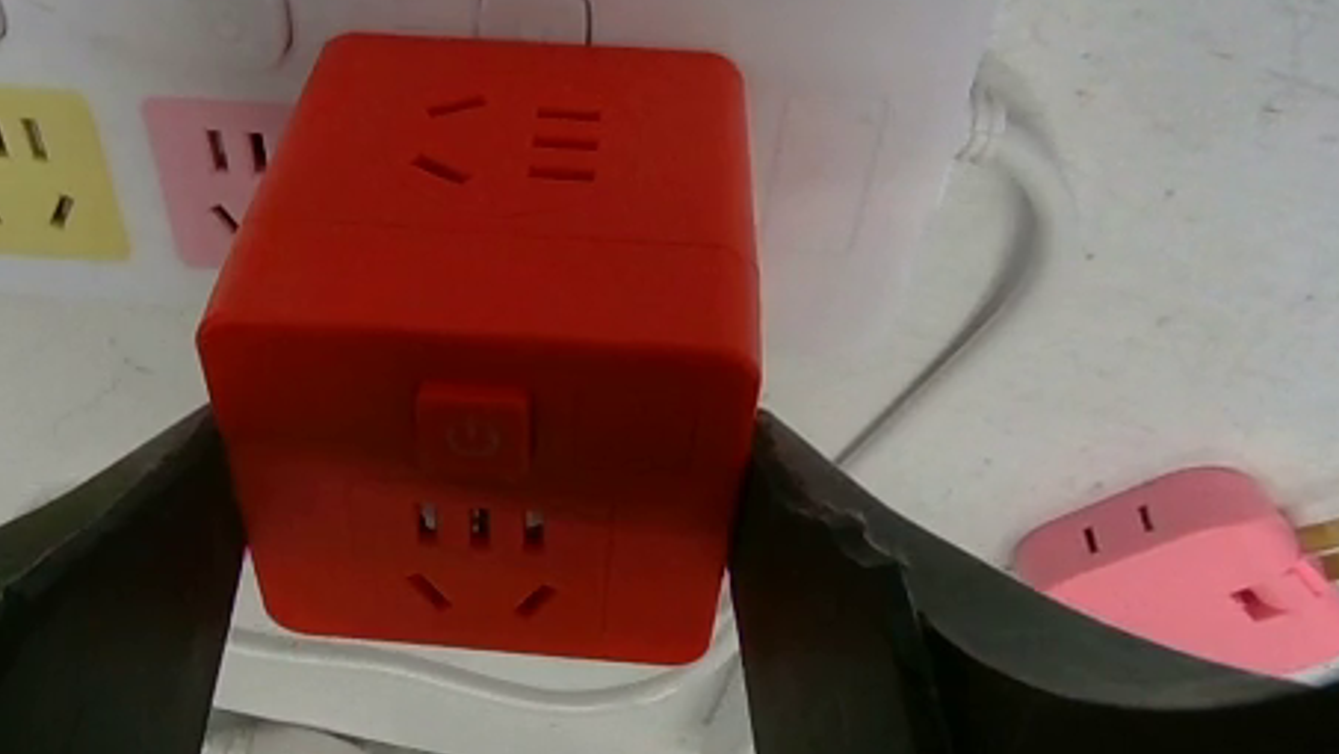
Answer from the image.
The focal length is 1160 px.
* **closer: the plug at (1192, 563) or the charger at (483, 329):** The charger
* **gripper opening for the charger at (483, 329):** 6cm
